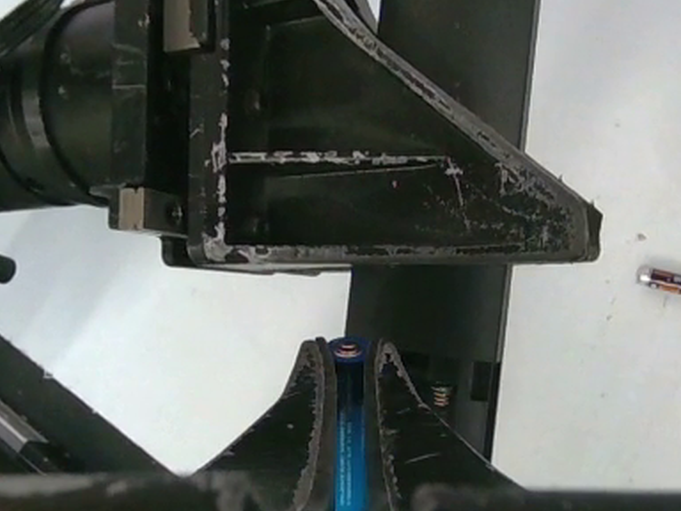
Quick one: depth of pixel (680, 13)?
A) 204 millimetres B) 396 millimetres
B
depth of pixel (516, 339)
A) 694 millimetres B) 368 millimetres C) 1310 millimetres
B
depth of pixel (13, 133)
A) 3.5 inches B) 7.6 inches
B
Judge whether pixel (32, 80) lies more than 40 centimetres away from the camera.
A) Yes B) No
B
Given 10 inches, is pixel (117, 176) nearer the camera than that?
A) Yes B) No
A
